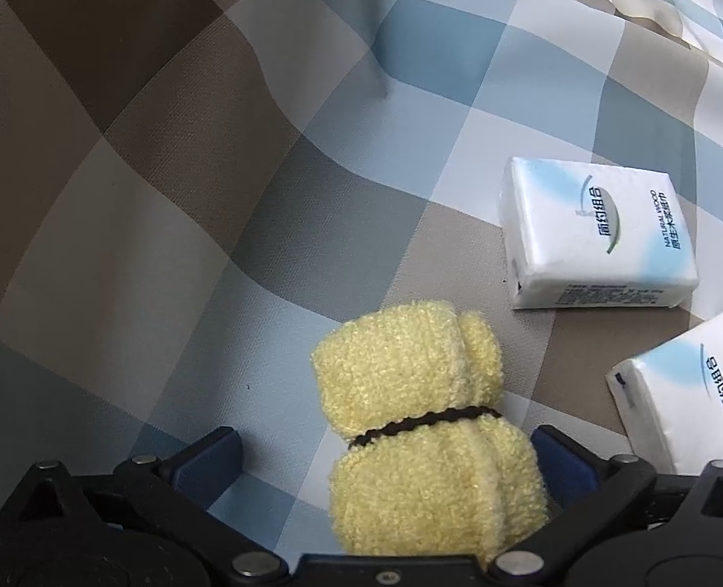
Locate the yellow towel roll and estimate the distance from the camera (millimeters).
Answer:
(415, 491), 98 millimeters

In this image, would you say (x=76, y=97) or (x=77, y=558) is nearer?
(x=77, y=558)

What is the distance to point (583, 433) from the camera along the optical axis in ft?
0.46

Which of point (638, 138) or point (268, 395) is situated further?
point (638, 138)

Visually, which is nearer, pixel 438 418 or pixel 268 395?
pixel 438 418

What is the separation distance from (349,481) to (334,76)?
162 millimetres

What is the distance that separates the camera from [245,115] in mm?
149

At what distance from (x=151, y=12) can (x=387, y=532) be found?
0.514 ft

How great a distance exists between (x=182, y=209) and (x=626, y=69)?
0.764 ft

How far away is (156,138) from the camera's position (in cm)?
12.1

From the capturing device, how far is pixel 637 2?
242mm

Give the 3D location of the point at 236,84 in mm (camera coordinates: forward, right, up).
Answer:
(142, -45, 74)

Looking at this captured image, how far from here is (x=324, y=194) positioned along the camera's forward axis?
173mm

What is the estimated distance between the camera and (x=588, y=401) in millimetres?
143

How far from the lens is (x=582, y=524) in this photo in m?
0.07

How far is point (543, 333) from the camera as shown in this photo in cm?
15.4

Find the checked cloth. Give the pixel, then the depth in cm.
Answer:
[146, 206], 12.3 cm

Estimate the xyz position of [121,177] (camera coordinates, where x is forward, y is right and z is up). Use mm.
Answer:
(113, -69, 34)

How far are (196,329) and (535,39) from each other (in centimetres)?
21.5
